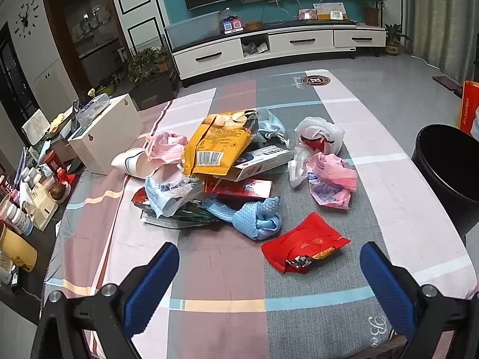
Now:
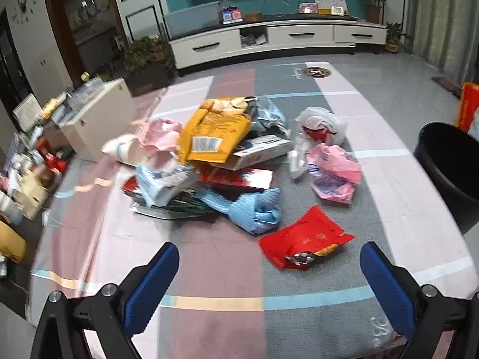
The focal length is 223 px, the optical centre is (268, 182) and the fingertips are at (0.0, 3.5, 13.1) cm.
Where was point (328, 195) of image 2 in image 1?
[326, 201]
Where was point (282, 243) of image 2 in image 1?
[282, 248]
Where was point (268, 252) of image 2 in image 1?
[269, 257]
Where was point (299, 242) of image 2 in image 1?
[297, 246]
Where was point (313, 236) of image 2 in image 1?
[310, 241]
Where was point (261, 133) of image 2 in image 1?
[262, 144]
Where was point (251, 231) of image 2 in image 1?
[253, 237]
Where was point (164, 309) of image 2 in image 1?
[173, 312]
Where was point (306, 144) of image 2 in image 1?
[304, 153]
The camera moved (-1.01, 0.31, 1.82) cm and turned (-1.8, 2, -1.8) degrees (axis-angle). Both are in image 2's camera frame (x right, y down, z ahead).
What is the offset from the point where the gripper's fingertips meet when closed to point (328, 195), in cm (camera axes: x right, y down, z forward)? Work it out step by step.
Same point in image 1: (326, 201)
Lens distortion: small
With the camera's turn undone = (326, 201) rotated by (1.8, -2, 1.8) degrees = (317, 196)
Parallax in x = 317 − 328 = -11 px
Pixels from centre = 317 − 268 = 49 px
Depth = (focal length × move right − pixels from centre × move ahead) / parallax = (223 × (-1.01) − 49 × 1.82) / (-11) = (-225.23 − 89.18) / (-11) = -314.41 / (-11) = 28.6 cm
Right of the camera ≈ 7.9 cm
Down from the camera ≈ 1.7 cm
Offset = (right, down, depth) − fingertips = (7.9, 1.7, 28.6) − (0.0, 3.5, 13.1) = (7.9, -1.8, 15.5) cm
Between the fingers? no
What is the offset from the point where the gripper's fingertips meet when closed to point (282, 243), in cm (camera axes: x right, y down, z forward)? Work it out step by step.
Same point in image 1: (282, 248)
Lens distortion: small
With the camera's turn undone = (282, 248) rotated by (1.8, -2, 1.8) degrees = (272, 241)
Parallax in x = 272 − 282 = -10 px
Pixels from centre = 272 − 268 = 4 px
Depth = (focal length × move right − pixels from centre × move ahead) / parallax = (223 × (-1.01) − 4 × 1.82) / (-10) = (-225.23 − 7.28) / (-10) = -232.51 / (-10) = 23.3 cm
Right of the camera ≈ 1.5 cm
Down from the camera ≈ 6.6 cm
Offset = (right, down, depth) − fingertips = (1.5, 6.6, 23.3) − (0.0, 3.5, 13.1) = (1.5, 3.1, 10.2) cm
Between the fingers? no
